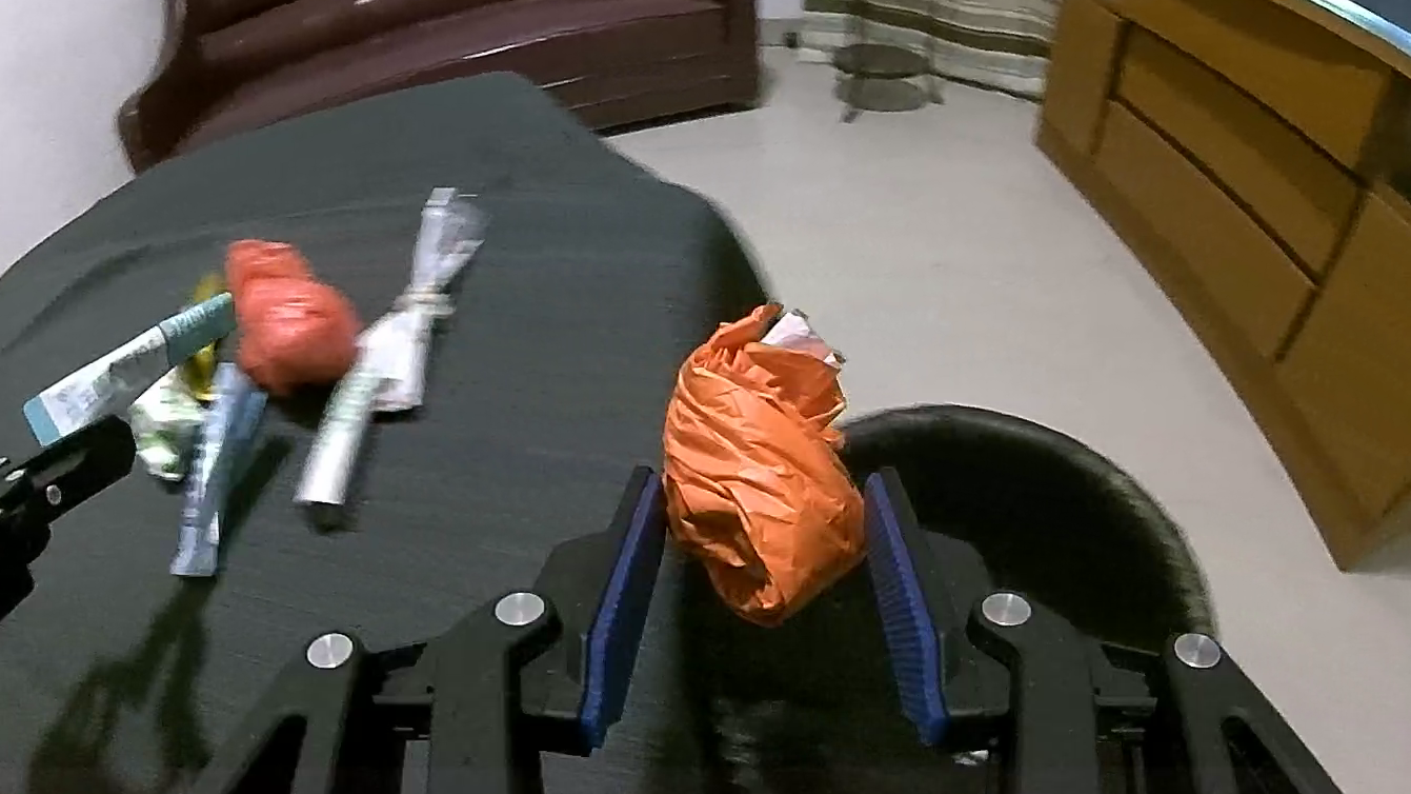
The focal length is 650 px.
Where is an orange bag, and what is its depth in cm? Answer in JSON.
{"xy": [763, 500], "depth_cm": 10.2}
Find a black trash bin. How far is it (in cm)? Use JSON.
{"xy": [1113, 576], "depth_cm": 28.2}
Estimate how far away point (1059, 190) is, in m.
1.416
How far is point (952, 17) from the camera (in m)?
1.703
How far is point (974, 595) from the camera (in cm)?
8.0
